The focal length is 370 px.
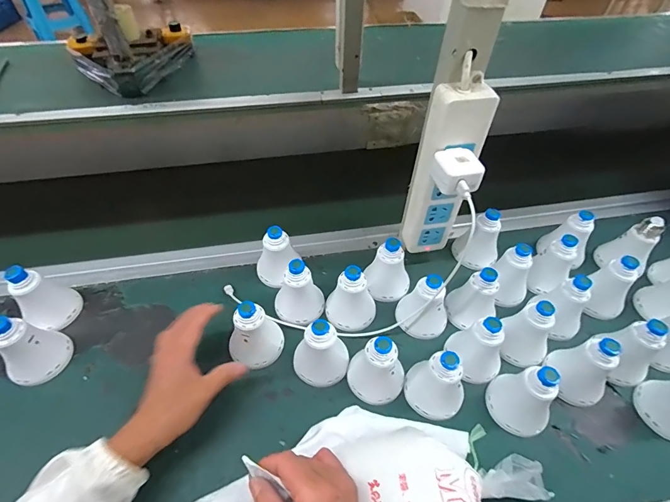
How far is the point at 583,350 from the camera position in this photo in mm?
401

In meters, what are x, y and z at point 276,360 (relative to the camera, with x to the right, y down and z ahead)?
(-0.070, 0.131, 0.447)

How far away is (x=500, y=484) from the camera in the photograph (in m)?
0.325

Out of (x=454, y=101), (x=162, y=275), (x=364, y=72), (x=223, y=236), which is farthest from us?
(x=364, y=72)

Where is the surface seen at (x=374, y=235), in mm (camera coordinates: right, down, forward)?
(62, -24, 579)

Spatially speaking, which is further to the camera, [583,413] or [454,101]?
[583,413]

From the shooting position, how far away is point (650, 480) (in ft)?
1.225

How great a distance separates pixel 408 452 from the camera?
1.057 feet

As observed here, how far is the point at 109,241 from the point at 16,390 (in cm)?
24.3

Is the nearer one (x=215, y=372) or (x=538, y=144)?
(x=215, y=372)

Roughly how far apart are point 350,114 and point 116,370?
54.9 centimetres

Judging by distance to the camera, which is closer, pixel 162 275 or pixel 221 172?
pixel 162 275

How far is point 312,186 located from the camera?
70.4 centimetres

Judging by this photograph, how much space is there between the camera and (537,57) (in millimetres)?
1378

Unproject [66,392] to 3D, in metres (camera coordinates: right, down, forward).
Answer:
(-0.304, 0.160, 0.423)

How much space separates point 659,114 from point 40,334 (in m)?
1.279

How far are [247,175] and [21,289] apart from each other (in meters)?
0.366

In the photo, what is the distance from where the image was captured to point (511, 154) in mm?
831

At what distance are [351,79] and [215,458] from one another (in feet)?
2.593

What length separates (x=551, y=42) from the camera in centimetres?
134.3

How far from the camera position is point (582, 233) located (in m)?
0.524

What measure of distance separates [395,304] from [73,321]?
0.420 meters

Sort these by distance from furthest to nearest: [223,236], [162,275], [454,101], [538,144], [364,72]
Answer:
[364,72] > [538,144] > [223,236] > [162,275] > [454,101]
